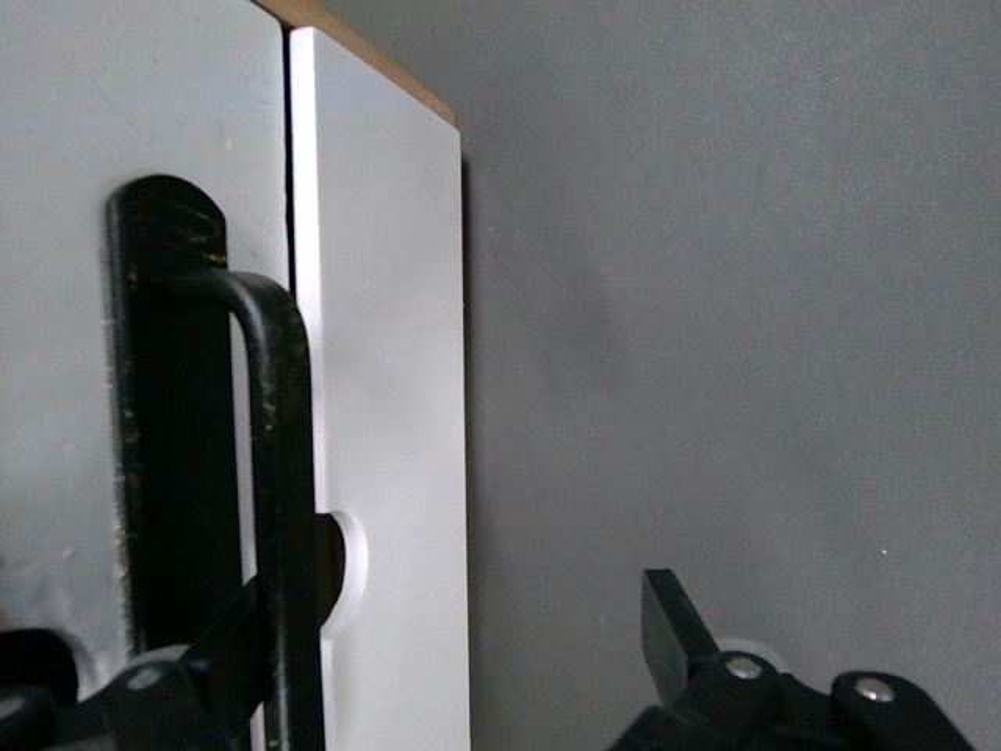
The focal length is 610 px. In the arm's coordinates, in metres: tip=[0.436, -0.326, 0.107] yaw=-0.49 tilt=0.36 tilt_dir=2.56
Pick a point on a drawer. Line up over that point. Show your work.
Drawer: pixel (93, 313)
Going straight down, the gripper lands at: (572, 506)
Gap right in the picture ≈ -0.053 m
Gap up in the picture ≈ 0.080 m
Picture right, in the arm's axes = (cos(yaw), sin(yaw)) = (cos(-0.49), sin(-0.49)) = (0.882, -0.471)
Picture up, in the arm's axes = (-sin(yaw), cos(yaw)) = (0.471, 0.882)
Move = gap right × picture right + gap up × picture up = -0.053 × (0.882, -0.471) + 0.080 × (0.471, 0.882) = (-0.009, 0.096) m
Target = tip + move = (0.436, -0.326) + (-0.009, 0.096) = (0.427, -0.230) m
Length of the move = √((-0.009)² + 0.096²) = 0.096 m
Lined up before the move (within 0.02 m)? 0.096 ≥ 0.02, so no
